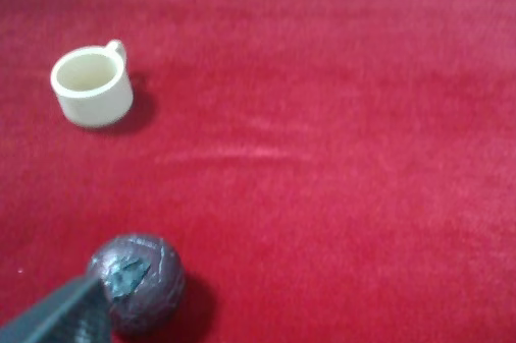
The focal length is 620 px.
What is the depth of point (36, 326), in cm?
9.6
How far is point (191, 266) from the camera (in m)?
0.426
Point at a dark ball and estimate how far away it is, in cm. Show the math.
Position in the image: (139, 269)
Edges: (120, 235), (160, 322)
Apparent span = √((160 − 120)² + (322 − 235)²) = 96 px
Real span ≈ 5.8 cm
Distance from the camera = focal length × real span / apparent span = 620 × 5.8 / 96 = 37.5 cm
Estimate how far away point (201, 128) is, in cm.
50.7
